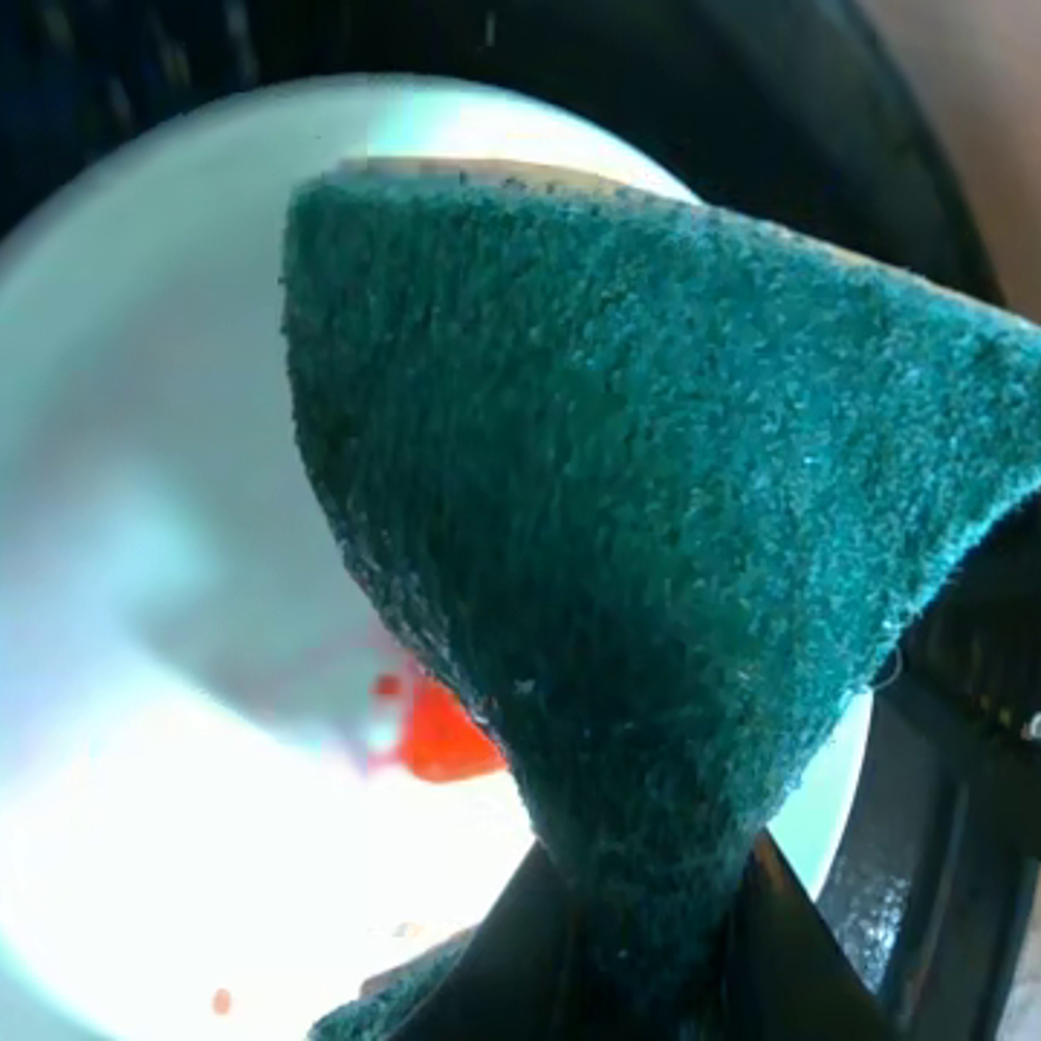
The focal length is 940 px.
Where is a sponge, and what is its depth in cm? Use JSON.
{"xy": [675, 495], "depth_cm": 6.8}
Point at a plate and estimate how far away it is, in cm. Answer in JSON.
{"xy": [70, 579], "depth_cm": 13.5}
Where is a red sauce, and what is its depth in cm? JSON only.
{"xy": [438, 735], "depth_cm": 17.2}
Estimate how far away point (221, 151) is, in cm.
14.6
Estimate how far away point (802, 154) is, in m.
0.246
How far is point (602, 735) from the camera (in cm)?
7.1
